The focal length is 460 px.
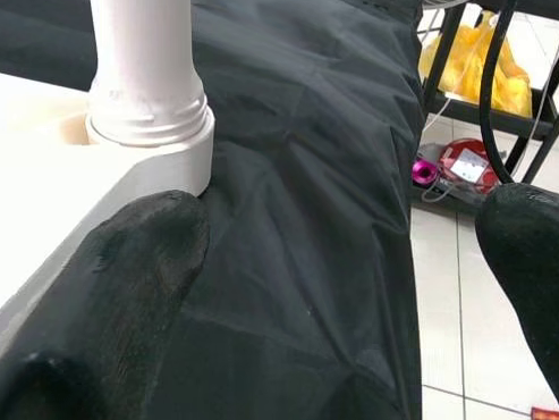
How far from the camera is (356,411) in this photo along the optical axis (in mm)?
157

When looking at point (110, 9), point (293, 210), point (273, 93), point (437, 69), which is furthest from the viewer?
point (437, 69)

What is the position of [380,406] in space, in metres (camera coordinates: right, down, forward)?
(0.035, 0.068, 0.161)

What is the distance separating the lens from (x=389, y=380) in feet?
0.56

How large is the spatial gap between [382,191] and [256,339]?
115mm

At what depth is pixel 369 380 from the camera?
0.17 m

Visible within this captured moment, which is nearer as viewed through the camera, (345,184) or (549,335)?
(549,335)

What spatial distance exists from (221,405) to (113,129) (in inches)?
4.42

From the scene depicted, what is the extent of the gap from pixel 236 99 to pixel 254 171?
0.256 ft

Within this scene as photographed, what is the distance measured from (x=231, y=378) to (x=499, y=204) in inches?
4.20

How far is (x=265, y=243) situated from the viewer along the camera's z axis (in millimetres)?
205

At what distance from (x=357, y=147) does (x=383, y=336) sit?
0.13m

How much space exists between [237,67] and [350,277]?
0.657 ft

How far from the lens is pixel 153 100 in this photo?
0.610 feet

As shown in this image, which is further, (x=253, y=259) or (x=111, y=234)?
(x=253, y=259)

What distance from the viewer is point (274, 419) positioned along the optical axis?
5.89 inches

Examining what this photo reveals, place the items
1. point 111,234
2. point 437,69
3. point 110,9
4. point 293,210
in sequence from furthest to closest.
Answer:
point 437,69, point 293,210, point 110,9, point 111,234

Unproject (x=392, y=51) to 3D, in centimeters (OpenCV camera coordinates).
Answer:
(10.4, -14.4, 40.4)

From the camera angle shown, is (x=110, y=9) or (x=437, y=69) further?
(x=437, y=69)

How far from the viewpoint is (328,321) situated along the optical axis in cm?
18.0

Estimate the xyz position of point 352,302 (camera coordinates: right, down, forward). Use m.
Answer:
(0.030, 0.038, 0.190)

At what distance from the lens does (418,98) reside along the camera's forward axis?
37.3cm

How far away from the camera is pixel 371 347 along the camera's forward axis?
0.578 ft
